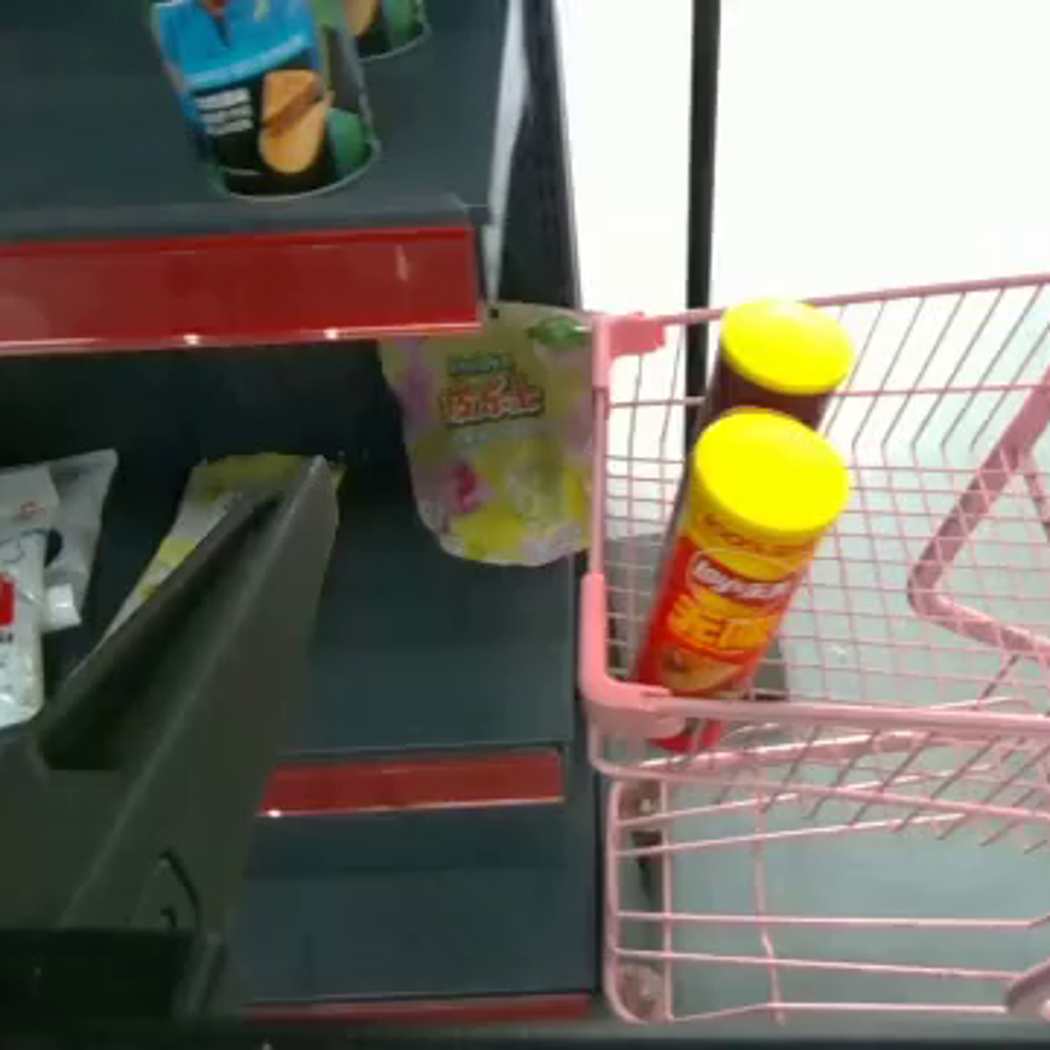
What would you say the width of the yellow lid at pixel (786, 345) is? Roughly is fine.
about 6 cm
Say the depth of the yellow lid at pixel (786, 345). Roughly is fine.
about 47 cm
